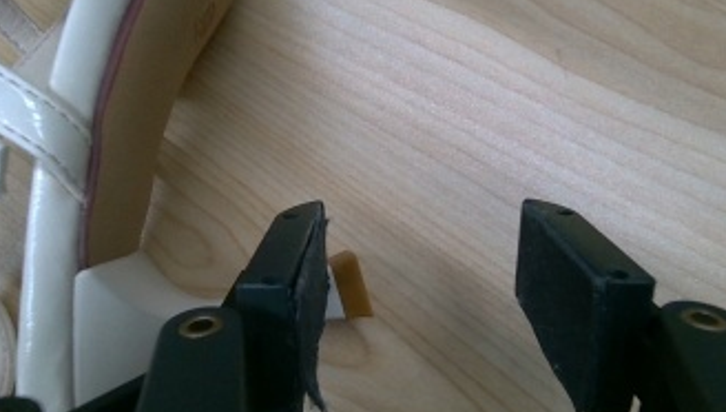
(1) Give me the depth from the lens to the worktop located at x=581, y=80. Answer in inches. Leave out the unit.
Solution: 5.4
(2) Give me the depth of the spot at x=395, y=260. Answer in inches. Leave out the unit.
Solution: 5.1
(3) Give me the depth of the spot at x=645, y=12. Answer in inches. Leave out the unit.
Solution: 5.6
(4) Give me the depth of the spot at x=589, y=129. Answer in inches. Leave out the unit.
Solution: 5.3
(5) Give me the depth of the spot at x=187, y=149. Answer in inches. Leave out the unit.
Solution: 5.6
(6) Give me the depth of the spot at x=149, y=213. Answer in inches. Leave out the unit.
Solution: 5.4
